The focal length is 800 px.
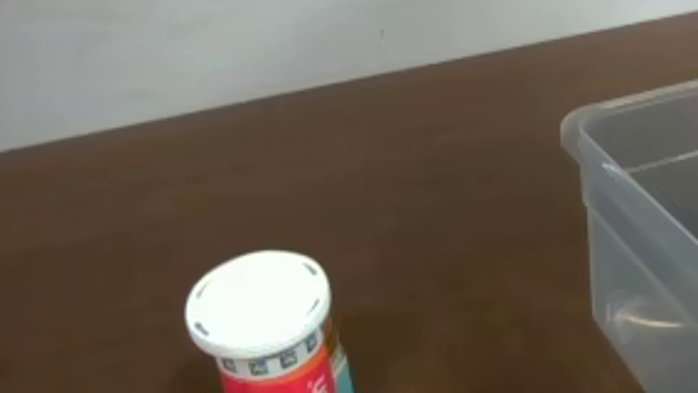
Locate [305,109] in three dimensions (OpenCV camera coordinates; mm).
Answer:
(-31, -66, 604)

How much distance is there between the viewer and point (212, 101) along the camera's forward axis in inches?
24.74

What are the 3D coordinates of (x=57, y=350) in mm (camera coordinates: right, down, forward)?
(-143, 75, 407)

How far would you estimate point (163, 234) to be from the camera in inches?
19.03

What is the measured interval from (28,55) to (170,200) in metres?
0.173

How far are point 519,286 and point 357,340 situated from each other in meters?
0.085

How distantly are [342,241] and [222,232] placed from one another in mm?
75

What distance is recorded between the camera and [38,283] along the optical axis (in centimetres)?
46.1

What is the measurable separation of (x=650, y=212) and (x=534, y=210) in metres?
0.184

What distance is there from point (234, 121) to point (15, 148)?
6.60 inches

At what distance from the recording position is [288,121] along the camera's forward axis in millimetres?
591

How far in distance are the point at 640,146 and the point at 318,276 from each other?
7.77 inches

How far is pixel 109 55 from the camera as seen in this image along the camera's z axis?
1.962 ft

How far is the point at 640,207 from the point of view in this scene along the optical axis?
0.269 m

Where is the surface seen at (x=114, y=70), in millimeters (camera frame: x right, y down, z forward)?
(-174, -95, 603)

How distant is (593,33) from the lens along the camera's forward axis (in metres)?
0.655

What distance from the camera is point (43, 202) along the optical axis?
1.768 ft

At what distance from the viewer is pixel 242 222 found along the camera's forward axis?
0.484 m
